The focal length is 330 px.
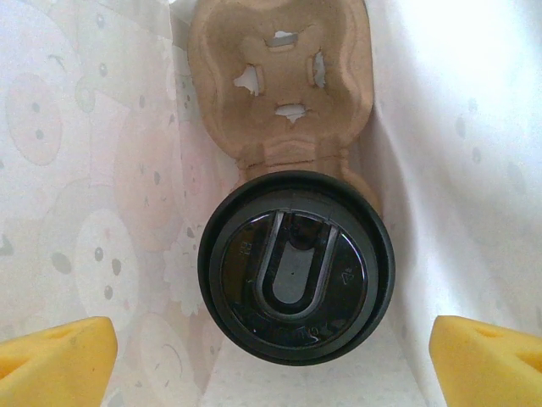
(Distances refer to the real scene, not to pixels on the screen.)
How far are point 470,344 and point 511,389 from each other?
1.3 cm

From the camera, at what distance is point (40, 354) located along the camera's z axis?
2.71 inches

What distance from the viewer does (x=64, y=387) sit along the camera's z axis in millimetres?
73

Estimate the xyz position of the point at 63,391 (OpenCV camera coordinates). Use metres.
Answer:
(-0.046, 0.040, 0.072)

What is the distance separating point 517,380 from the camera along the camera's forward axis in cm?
6.2

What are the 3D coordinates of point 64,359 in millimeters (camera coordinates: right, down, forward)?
(-46, 34, 73)

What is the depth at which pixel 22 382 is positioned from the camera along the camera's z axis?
61 mm

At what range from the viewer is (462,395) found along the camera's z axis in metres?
0.079

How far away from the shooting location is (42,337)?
77 millimetres

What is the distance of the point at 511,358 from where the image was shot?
6.7 cm

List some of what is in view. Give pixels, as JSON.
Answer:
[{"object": "takeout coffee", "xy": [296, 267]}]

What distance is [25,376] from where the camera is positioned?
0.062 meters
